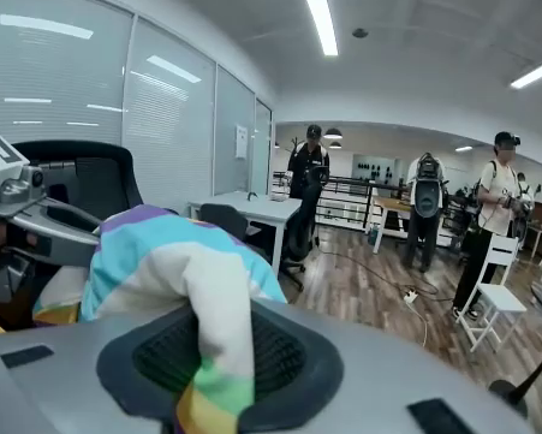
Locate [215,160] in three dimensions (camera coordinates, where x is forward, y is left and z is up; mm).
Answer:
(1972, 627, 660)

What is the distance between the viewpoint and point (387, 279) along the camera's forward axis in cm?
199.2

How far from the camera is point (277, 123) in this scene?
3.631 meters

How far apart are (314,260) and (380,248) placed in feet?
4.243

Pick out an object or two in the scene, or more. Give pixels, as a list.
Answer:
- cloth (185, 281)

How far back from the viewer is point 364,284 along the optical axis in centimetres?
190.0

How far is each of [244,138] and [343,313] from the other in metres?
2.436

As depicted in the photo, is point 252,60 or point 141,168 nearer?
point 141,168

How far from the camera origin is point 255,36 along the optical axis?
6.108ft

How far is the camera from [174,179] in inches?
57.51

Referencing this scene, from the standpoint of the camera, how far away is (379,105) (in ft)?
9.671

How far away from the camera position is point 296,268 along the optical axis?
2117 millimetres

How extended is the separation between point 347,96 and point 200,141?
3.041 meters

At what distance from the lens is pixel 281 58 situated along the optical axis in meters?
2.986

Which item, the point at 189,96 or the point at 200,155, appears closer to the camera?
the point at 189,96

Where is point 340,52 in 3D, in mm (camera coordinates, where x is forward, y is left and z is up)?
(2656, -1470, 2971)

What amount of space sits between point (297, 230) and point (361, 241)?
6.802 feet

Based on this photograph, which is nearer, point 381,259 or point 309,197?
point 309,197
